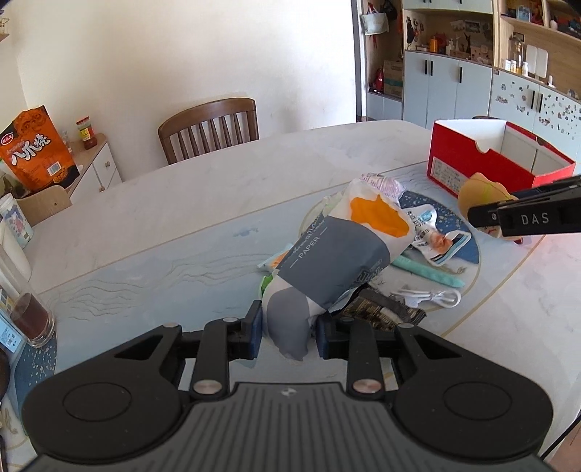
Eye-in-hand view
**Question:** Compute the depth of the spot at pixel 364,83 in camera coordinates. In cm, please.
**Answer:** 273.6

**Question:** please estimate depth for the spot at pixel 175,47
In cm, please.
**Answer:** 85.9

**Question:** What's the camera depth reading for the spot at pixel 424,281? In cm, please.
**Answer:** 27.4

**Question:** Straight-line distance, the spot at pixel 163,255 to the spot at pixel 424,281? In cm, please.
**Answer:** 33.5

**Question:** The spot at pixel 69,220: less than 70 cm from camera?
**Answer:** Yes.

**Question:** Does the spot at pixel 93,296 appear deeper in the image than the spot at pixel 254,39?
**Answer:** No.

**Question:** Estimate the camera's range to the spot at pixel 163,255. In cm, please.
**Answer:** 35.0

